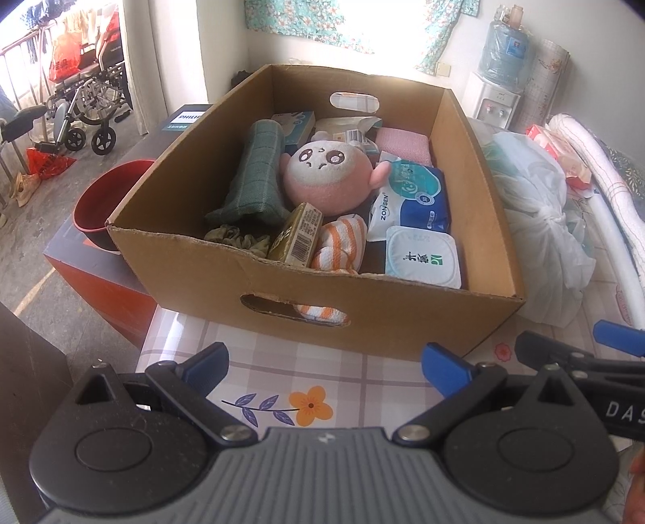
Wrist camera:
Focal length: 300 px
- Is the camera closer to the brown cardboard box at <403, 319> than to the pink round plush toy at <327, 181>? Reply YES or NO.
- YES
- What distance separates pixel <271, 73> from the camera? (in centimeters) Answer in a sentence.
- The estimated depth of pixel <271, 73> from the camera is 39.5 centimeters.
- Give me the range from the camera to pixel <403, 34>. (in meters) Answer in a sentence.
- The camera sees pixel <403, 34> at a depth of 1.327 meters.
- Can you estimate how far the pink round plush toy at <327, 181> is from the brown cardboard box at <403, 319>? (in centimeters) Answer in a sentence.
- The segment joining the brown cardboard box at <403, 319> and the pink round plush toy at <327, 181> has a length of 16.2 centimeters.
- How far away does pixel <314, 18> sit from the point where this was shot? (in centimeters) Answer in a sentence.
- The z-distance from the camera to pixel <314, 18> is 130.7 centimeters.
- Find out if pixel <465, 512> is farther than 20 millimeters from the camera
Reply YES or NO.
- YES
